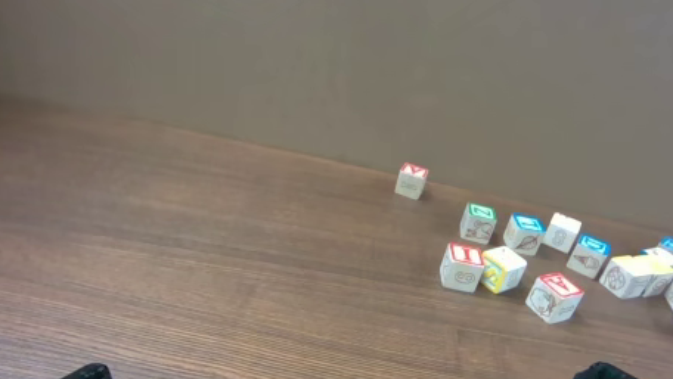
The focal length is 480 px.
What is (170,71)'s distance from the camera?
24.27 inches

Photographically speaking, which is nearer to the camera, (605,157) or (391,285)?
(391,285)

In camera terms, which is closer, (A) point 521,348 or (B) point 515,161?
(A) point 521,348

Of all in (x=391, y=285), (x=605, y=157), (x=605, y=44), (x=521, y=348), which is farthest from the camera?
(x=605, y=157)

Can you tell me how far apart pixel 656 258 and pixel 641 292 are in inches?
1.87

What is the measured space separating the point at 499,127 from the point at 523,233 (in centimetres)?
15.9

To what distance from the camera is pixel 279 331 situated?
343 millimetres

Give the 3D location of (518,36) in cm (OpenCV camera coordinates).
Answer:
(20.7, -17.4, 54.8)

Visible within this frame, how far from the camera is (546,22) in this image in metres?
0.54

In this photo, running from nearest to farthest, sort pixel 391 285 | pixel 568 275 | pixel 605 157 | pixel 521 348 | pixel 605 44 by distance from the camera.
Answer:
1. pixel 521 348
2. pixel 391 285
3. pixel 568 275
4. pixel 605 44
5. pixel 605 157

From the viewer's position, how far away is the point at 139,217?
0.44 m

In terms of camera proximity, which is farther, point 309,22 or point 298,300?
point 309,22

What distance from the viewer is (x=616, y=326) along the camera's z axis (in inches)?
16.31

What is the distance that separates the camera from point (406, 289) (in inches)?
16.28

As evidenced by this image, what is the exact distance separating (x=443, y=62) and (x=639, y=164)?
0.28m

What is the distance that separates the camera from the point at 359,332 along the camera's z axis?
1.166ft

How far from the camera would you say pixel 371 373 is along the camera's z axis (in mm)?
320

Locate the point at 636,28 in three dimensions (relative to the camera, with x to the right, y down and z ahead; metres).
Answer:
(0.334, -0.179, 0.528)

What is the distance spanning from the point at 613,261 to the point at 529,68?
0.24 m

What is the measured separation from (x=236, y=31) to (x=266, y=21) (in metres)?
0.04

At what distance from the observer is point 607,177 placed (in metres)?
0.60

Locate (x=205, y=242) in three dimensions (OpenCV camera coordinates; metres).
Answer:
(-0.115, 0.047, 0.425)

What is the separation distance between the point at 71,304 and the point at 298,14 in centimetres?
39.4
